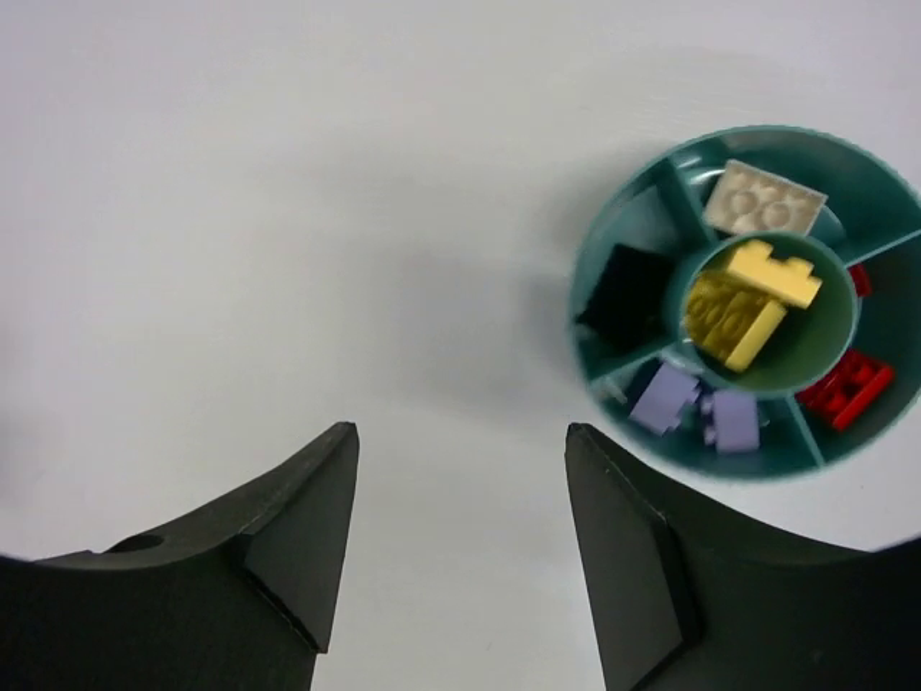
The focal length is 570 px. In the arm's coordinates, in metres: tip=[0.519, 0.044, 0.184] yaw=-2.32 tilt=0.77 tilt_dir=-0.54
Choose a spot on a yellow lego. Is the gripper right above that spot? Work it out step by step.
Yellow lego: pixel (787, 281)
Going straight down, the gripper lands at: (530, 351)
Offset right in the picture ~ 0.108 m
Offset up in the picture ~ 0.039 m
Picture right, in the arm's axes = (cos(yaw), sin(yaw)) = (cos(-2.32), sin(-2.32)) = (-0.681, -0.732)
Picture up, in the arm's axes = (-sin(yaw), cos(yaw)) = (0.732, -0.681)
Move = offset right * picture right + offset up * picture up = 0.108 * (-0.681, -0.732) + 0.039 * (0.732, -0.681) = (-0.045, -0.106) m
Target = tip + move = (0.519, 0.044) + (-0.045, -0.106) = (0.474, -0.062) m
Distance to move = sqrt((-0.045)**2 + (-0.106)**2) = 0.115 m
Lined up (within 0.02 m)? 0.115 >= 0.02, so no
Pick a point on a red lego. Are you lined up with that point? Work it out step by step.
Red lego: pixel (858, 377)
Going straight down, the gripper lands at: (530, 351)
Offset right in the picture ~ 0.149 m
Offset up in the picture ~ -0.002 m
Picture right, in the arm's axes = (cos(yaw), sin(yaw)) = (cos(-2.32), sin(-2.32)) = (-0.681, -0.732)
Picture up, in the arm's axes = (-sin(yaw), cos(yaw)) = (0.732, -0.681)
Move = offset right * picture right + offset up * picture up = 0.149 * (-0.681, -0.732) + (-0.002) * (0.732, -0.681) = (-0.103, -0.108) m
Target = tip + move = (0.519, 0.044) + (-0.103, -0.108) = (0.416, -0.064) m
Distance to move = sqrt((-0.103)**2 + (-0.108)**2) = 0.149 m
Lined up (within 0.02 m)? 0.149 >= 0.02, so no
